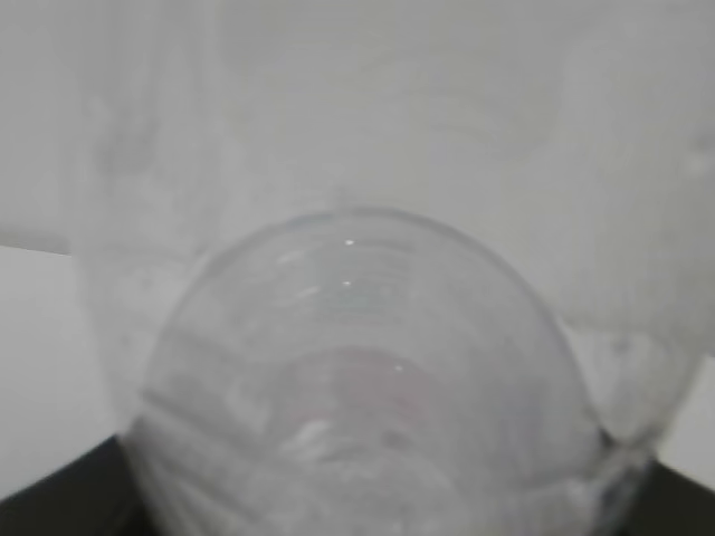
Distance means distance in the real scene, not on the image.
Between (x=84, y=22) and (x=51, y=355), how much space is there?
192 mm

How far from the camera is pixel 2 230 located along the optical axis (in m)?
0.390

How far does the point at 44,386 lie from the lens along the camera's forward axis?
0.306 metres

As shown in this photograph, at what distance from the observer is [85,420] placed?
11.50 inches

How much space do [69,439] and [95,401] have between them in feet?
0.081

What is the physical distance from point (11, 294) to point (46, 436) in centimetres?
12.4

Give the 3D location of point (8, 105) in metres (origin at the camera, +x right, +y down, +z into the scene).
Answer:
(-0.214, -0.087, 0.337)

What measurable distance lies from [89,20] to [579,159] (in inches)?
11.50

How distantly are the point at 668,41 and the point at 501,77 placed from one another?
0.292 feet

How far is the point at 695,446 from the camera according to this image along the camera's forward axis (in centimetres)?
31.7

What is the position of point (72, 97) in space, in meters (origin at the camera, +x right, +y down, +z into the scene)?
(-0.171, -0.090, 0.329)

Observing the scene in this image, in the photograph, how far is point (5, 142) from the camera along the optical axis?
351mm

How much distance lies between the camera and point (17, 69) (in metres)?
0.324

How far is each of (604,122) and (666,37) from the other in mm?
52

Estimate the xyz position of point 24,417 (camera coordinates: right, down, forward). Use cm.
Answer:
(-17.7, 8.9, 29.0)

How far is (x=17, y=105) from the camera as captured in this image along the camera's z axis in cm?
33.6

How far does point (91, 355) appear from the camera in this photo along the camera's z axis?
32.8 centimetres

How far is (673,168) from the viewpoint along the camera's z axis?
1.100 feet
